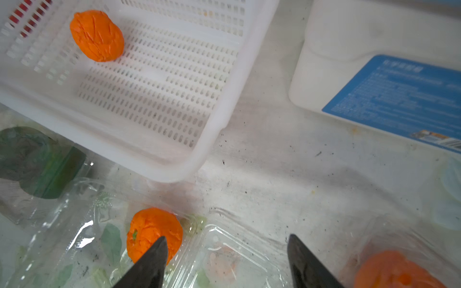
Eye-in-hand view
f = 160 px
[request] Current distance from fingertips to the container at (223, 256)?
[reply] 14.5 centimeters away.
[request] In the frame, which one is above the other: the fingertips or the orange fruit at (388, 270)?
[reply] In the frame, the fingertips are above the orange fruit at (388, 270).
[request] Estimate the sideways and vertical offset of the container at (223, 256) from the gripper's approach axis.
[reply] The in-plane displacement from the gripper axis to the container at (223, 256) amounts to 0.5 centimeters to the left and 12.6 centimeters down.
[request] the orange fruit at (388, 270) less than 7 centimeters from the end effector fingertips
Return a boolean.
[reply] False
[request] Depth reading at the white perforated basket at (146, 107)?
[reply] Roughly 27.6 centimeters from the viewpoint.
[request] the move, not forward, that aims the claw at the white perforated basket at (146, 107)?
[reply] Just 13.8 centimeters to the left and 2.5 centimeters up.
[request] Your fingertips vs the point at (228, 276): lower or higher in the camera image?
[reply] The fingertips are higher in the camera image.
